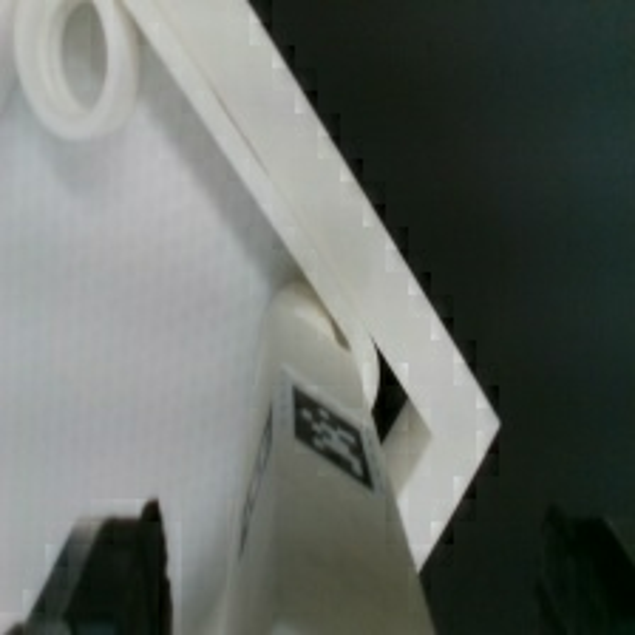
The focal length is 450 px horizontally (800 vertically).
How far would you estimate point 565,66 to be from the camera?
19.8 centimetres

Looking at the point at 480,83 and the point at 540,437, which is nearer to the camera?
the point at 480,83

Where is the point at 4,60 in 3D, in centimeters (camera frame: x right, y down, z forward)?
(-12.2, -5.4, 17.1)

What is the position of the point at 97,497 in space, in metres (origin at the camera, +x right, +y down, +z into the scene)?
(-0.101, 0.047, 0.203)

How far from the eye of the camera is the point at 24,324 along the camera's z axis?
7.45 inches

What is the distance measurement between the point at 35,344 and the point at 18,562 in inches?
2.37

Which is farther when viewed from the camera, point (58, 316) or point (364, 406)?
point (58, 316)

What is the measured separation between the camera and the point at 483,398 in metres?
0.19

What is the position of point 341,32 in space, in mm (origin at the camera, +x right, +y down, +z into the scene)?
(8, -66, 187)

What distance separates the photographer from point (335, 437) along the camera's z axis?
0.12m

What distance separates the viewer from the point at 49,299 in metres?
0.19

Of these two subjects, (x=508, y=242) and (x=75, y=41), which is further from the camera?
(x=508, y=242)

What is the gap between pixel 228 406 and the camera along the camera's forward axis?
0.20 metres

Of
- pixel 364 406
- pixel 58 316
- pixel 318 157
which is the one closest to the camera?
pixel 364 406

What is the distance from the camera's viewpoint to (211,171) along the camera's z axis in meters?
0.19

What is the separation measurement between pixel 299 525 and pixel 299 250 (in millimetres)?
96

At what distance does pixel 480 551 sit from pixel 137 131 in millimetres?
195

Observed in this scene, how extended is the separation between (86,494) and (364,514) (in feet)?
0.52

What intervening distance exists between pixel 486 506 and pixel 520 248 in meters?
0.07

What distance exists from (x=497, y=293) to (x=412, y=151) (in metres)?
0.06

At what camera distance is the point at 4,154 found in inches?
7.08

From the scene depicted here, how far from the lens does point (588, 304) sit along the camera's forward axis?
21.4 centimetres

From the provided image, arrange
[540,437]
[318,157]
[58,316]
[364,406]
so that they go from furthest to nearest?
[540,437] > [58,316] > [318,157] > [364,406]
